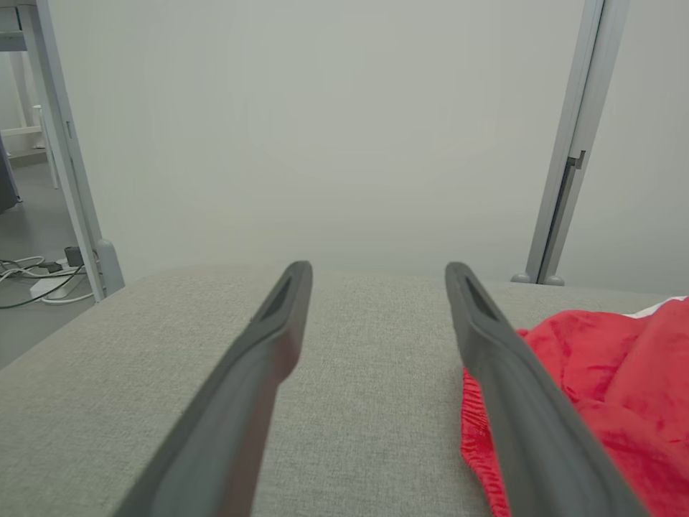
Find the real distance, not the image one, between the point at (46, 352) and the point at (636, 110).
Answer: About 89cm.
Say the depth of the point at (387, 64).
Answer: About 62cm.
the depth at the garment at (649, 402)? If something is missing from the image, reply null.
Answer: About 22cm.
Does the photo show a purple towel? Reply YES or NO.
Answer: NO.
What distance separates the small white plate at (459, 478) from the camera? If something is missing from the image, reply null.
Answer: null
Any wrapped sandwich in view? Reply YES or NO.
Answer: NO.
